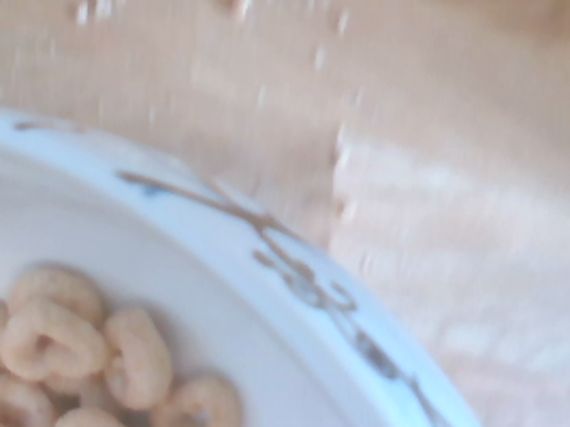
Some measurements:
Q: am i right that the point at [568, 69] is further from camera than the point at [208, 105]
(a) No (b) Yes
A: b
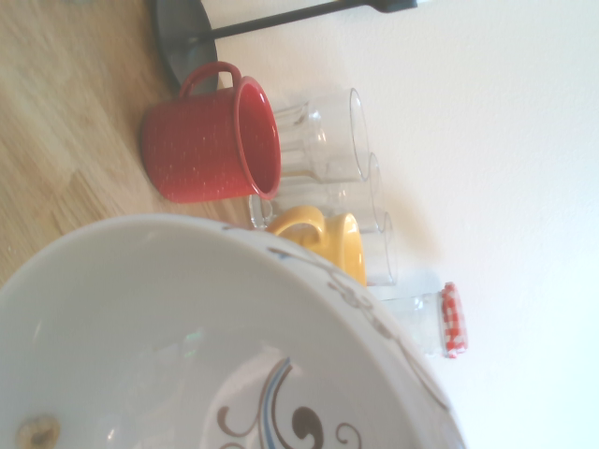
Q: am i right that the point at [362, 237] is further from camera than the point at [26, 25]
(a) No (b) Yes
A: b
